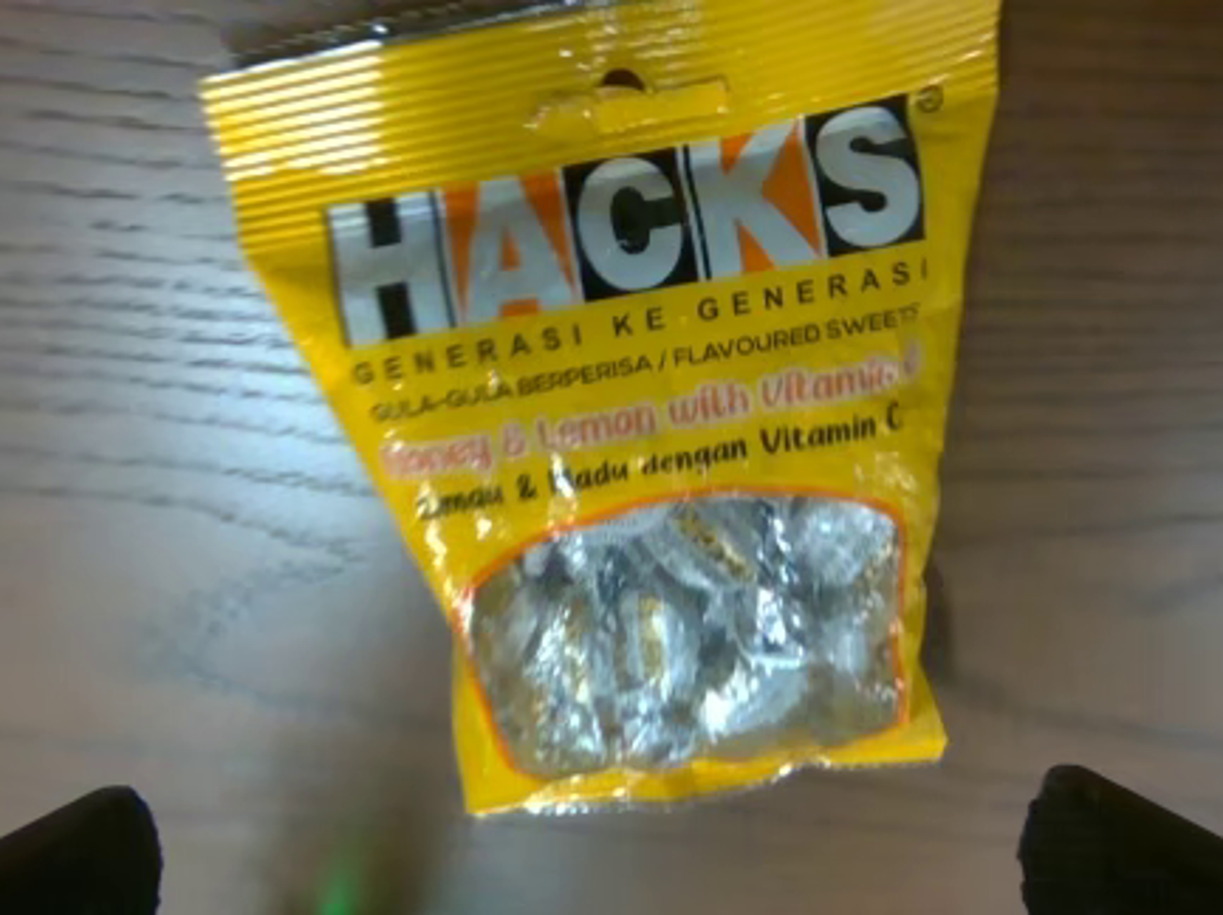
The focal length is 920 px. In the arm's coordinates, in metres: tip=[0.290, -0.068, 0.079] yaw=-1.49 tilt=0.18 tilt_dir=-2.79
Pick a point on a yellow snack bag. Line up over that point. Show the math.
Yellow snack bag: pixel (603, 210)
Where the gripper would land: (555, 492)
Gap right in the image ≈ 0.007 m
Gap up in the image ≈ 0.043 m
Image right, in the arm's axes = (cos(yaw), sin(yaw)) = (cos(-1.49), sin(-1.49)) = (0.081, -0.997)
Image up, in the arm's axes = (-sin(yaw), cos(yaw)) = (0.997, 0.081)
Move = gap right * image right + gap up * image up = 0.007 * (0.081, -0.997) + 0.043 * (0.997, 0.081) = (0.043, -0.003) m
New position = tip + move = (0.290, -0.068) + (0.043, -0.003) = (0.333, -0.071) m
Length of the move = sqrt(0.043^2 + (-0.003)^2) = 0.043 m
Lined up already (within 0.02 m)? 0.043 >= 0.02, so no
